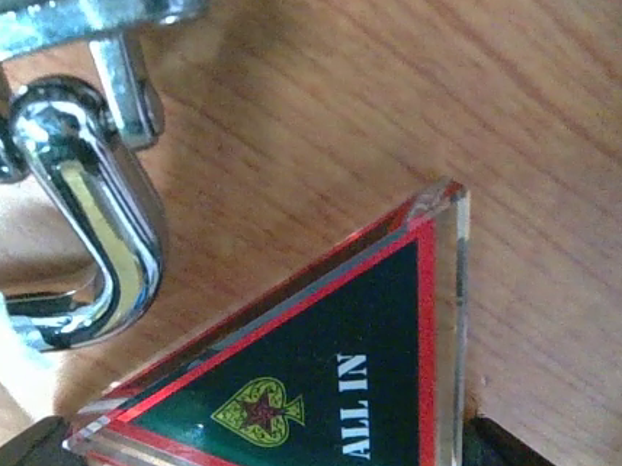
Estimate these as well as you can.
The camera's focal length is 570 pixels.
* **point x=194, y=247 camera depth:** 8.5 centimeters
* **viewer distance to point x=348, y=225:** 8.5 centimeters
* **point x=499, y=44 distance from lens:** 8.0 centimeters
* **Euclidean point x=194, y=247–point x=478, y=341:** 4.7 centimeters
